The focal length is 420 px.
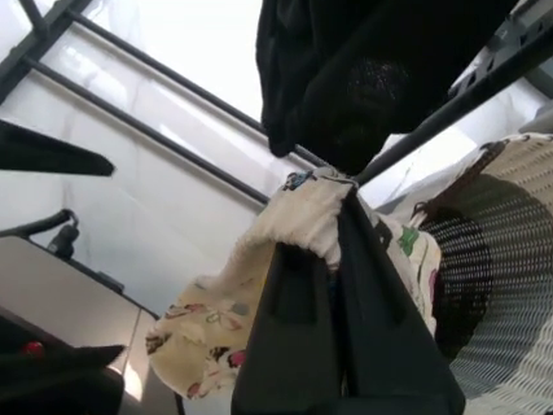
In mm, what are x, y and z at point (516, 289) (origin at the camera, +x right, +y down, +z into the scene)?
(442, 152, 765)

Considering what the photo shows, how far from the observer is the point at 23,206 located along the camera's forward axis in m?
0.81

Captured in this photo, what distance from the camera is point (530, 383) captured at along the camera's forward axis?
22.96 inches

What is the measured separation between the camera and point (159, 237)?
0.86 meters

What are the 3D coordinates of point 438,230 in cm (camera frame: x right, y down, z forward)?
(34.7, 4.8, 89.6)

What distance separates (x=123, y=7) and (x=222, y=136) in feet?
1.22

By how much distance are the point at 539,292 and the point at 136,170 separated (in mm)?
792

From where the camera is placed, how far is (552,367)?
1.910 feet

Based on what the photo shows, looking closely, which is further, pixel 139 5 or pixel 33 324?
pixel 139 5

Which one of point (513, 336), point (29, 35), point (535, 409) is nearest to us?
point (535, 409)

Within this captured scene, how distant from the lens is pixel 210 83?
956 mm

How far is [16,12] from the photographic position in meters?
0.90

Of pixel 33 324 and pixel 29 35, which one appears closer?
pixel 33 324

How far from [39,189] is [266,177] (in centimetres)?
45.4

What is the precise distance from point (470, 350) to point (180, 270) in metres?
0.57

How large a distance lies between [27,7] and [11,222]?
40.6 cm

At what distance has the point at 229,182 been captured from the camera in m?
0.90

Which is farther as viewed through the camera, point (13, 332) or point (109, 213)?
point (109, 213)

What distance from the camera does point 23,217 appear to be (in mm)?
811

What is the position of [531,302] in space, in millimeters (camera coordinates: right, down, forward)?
(440, 164, 713)

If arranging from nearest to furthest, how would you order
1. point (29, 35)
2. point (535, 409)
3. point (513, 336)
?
point (535, 409)
point (513, 336)
point (29, 35)

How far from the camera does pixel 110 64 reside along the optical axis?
918 millimetres

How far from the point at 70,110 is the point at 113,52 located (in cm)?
16.3
